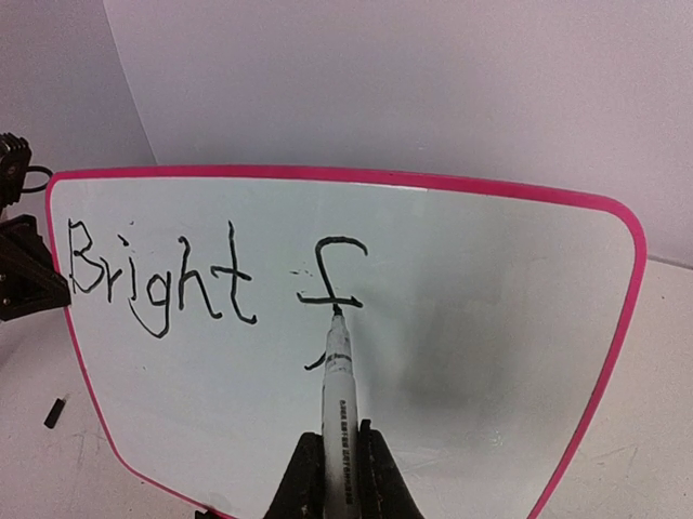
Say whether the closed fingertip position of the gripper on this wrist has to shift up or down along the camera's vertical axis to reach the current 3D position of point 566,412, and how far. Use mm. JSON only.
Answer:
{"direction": "down", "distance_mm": 21}

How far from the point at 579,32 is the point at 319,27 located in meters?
0.34

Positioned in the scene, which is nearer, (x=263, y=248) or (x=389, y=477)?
(x=389, y=477)

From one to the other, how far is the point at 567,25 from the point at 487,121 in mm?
175

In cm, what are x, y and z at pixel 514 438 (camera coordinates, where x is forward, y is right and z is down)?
(15.7, 8.7, 8.8)

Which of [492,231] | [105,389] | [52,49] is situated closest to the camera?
[492,231]

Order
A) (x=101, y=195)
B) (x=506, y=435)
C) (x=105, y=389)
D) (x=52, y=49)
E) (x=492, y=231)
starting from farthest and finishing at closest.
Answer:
(x=52, y=49)
(x=105, y=389)
(x=101, y=195)
(x=506, y=435)
(x=492, y=231)

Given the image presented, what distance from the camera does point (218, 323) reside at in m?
0.18

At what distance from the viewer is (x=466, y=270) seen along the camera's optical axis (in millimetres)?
143

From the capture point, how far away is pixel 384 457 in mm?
75

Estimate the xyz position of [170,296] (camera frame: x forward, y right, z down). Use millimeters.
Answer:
(189, -92, 20)

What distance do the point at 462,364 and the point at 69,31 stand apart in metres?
0.85

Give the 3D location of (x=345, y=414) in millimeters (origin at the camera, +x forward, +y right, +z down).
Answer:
(91, 2, 40)

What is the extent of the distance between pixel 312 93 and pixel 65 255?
44.6cm

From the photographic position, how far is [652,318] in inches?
14.03

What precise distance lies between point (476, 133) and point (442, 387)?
42.0 centimetres

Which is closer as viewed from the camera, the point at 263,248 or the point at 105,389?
the point at 263,248

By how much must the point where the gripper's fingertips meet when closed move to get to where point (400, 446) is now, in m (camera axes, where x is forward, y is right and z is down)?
(0.083, 0.030, 0.045)

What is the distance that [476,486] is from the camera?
17.1 centimetres

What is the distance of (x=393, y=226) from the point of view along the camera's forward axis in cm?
14.6

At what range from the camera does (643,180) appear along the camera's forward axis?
0.39 metres

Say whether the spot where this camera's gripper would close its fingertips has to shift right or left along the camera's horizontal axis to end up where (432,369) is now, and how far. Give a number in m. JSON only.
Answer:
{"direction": "right", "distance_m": 0.040}

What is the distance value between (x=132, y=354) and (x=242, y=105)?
1.732ft

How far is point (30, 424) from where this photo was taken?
339mm

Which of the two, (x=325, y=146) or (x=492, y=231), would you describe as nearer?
(x=492, y=231)

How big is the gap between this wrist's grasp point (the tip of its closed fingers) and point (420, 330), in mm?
73

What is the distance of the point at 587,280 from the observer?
0.422ft
